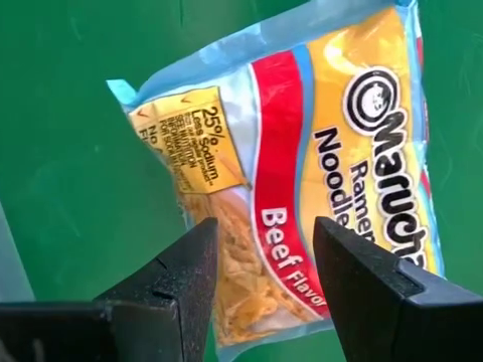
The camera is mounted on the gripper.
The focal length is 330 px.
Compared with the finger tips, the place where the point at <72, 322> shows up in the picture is lower.
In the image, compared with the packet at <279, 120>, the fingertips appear lower.
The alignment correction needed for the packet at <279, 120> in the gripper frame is 0.00 metres to the right and 0.04 metres up.
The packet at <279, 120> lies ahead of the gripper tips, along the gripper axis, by 0.02 metres.
